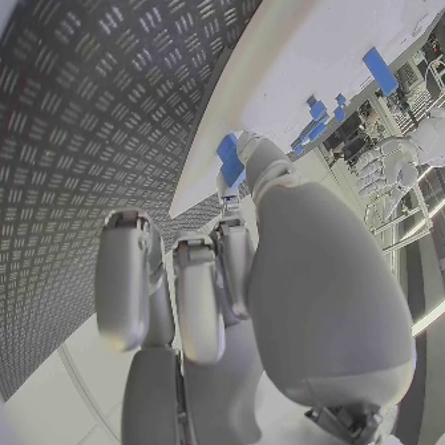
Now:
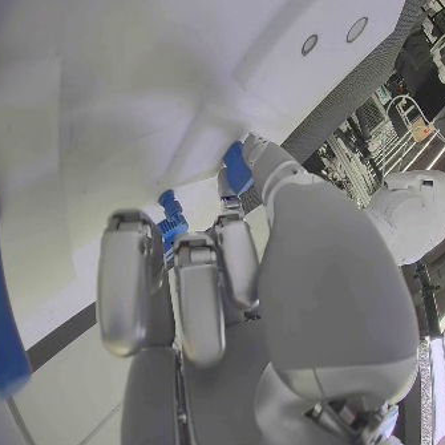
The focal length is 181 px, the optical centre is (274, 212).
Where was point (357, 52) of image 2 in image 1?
[414, 38]
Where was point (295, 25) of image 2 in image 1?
[402, 35]
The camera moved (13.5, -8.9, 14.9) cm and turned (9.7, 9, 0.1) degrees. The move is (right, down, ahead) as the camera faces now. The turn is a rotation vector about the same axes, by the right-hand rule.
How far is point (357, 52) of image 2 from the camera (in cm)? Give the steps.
Same point in image 1: (414, 38)
Lens distortion: too large to triangulate
Depth ≈ 13.2 cm
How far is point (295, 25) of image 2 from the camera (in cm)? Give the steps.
Same point in image 1: (402, 35)
Lens distortion: too large to triangulate
Depth ≈ 7.1 cm
